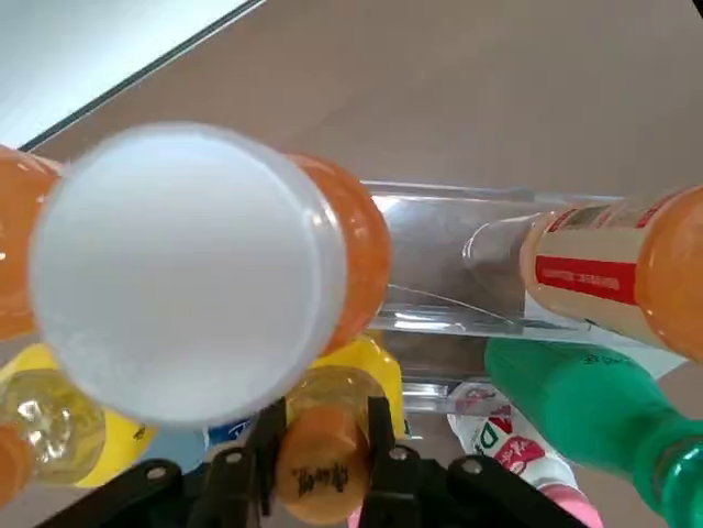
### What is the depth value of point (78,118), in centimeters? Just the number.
43.0

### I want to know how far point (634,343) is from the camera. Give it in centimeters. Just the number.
22.4

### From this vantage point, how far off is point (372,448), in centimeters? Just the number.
11.7

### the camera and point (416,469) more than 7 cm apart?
Yes

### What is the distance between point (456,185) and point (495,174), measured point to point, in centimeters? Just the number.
4.1

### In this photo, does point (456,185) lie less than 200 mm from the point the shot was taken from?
No

